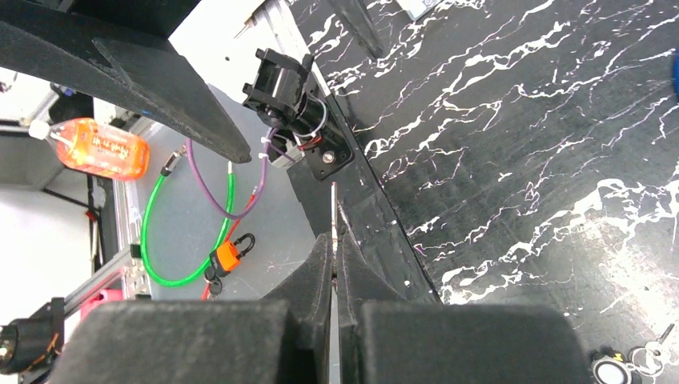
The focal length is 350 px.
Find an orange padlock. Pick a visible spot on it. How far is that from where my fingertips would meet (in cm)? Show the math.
Where the fingertips would meet: at (335, 240), depth ≈ 14.9 cm
Orange padlock: at (225, 256), depth ≈ 56.0 cm
Ahead = object depth - fingertip depth = 56.0 - 14.9 = 41.1 cm
Right of the fingertips ≈ -18.4 cm
Down from the fingertips ≈ 7.9 cm
Total distance = sqrt(ahead^2 + right^2 + down^2) = sqrt(41.1^2 + (-18.4)^2 + 7.9^2) = 45.7 cm
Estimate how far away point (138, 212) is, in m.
0.755
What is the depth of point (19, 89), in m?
1.048
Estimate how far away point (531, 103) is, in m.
0.396
